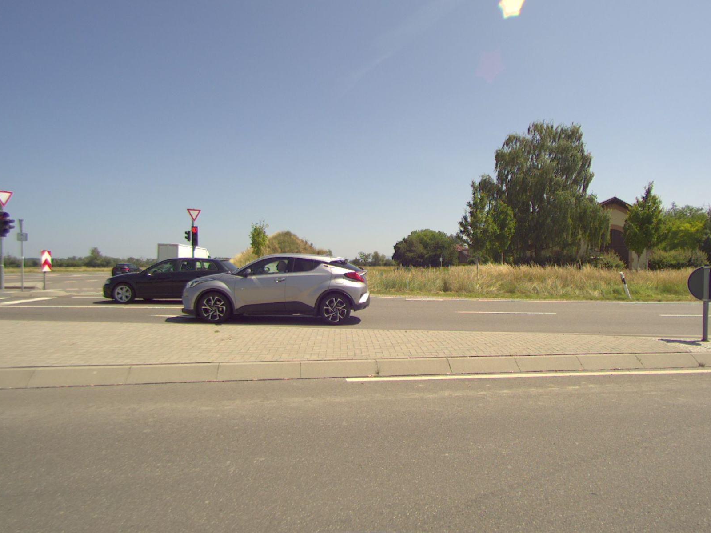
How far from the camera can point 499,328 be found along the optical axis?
897 cm

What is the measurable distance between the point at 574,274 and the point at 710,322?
11377 millimetres

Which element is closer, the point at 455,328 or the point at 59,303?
the point at 455,328

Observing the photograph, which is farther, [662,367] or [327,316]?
[327,316]

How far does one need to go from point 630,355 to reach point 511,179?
1602 inches

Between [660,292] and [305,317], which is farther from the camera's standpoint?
[660,292]

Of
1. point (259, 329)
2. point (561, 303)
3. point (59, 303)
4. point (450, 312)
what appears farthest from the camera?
point (561, 303)

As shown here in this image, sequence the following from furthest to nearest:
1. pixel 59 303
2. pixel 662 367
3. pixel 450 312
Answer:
pixel 59 303 → pixel 450 312 → pixel 662 367

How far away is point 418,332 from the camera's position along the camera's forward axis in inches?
287

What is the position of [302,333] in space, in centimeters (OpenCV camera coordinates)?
(-84, 104, 709)

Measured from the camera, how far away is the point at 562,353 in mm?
6176

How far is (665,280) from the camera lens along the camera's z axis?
20.7 m

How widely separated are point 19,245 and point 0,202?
557cm

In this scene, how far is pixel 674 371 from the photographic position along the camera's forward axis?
582cm

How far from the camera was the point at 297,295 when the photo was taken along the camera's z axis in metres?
9.64

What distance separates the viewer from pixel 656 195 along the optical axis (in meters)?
23.9

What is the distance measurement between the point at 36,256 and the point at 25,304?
529 cm

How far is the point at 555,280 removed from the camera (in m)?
20.6

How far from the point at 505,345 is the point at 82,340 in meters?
6.10

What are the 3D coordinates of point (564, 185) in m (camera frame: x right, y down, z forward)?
(21.81, -8.12, 44.72)

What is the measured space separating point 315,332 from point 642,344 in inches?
205

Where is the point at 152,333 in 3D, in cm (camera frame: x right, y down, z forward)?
(-317, 101, 698)

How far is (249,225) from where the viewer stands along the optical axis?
3939cm
